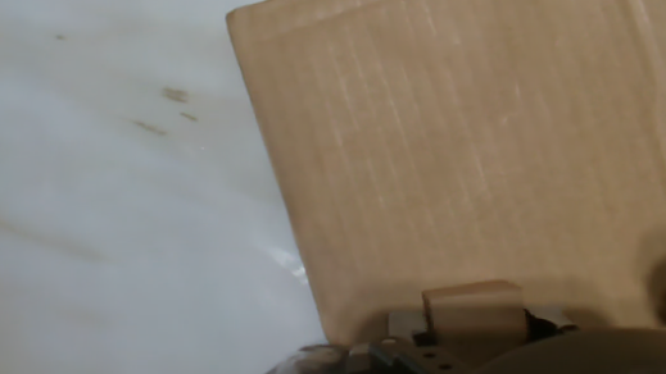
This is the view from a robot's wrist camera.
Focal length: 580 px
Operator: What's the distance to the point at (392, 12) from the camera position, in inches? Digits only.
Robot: 9.0
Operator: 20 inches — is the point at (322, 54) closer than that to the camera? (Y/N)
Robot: Y
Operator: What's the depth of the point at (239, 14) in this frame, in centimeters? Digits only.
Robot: 23.2
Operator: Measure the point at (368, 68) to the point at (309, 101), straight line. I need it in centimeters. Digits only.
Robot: 2.7
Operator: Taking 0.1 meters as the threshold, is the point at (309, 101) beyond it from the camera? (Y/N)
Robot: Y
